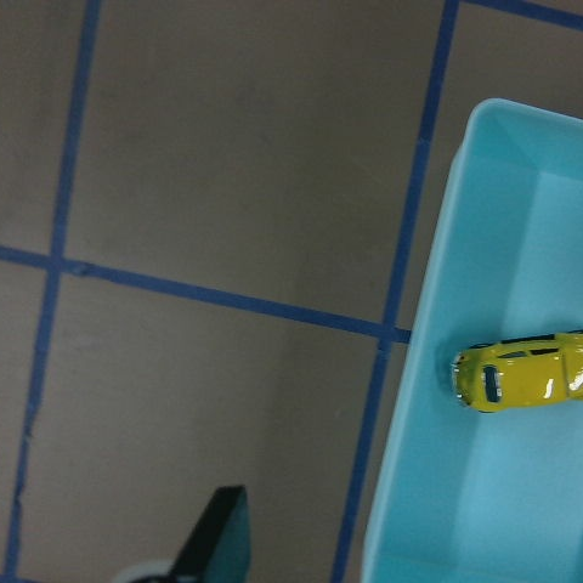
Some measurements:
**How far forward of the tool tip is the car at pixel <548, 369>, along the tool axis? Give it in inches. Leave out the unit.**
8.7

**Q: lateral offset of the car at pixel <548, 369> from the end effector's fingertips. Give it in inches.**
right 4.1

